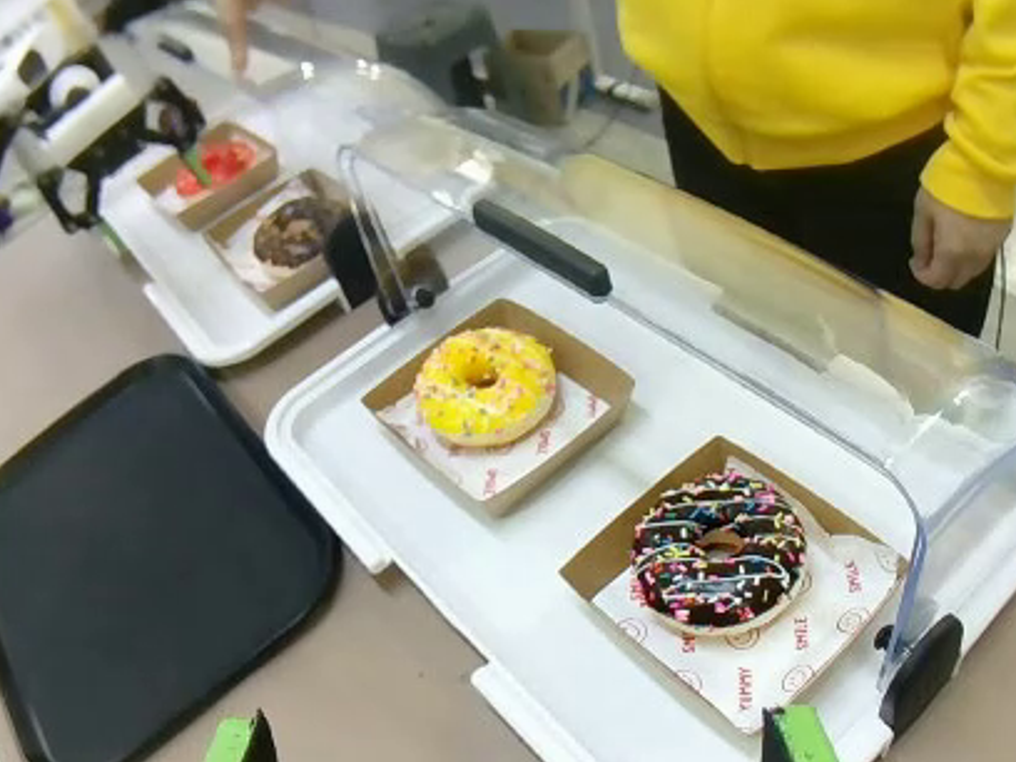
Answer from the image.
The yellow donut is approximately 3.4 in in width.
